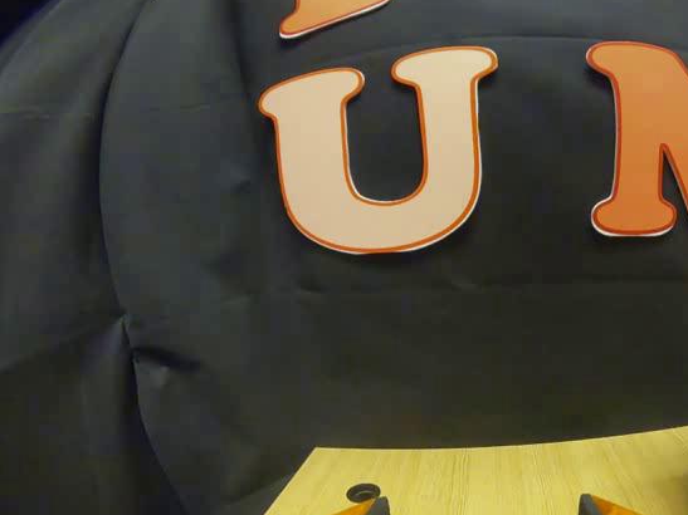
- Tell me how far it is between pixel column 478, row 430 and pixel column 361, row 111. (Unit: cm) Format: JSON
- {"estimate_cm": 56.2}
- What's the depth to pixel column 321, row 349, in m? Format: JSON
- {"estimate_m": 0.596}
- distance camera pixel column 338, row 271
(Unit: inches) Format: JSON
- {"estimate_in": 22.0}
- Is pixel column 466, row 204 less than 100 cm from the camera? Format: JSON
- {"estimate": true}
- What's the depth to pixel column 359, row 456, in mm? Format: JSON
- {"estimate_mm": 629}
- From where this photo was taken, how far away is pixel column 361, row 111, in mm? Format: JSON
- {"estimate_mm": 499}
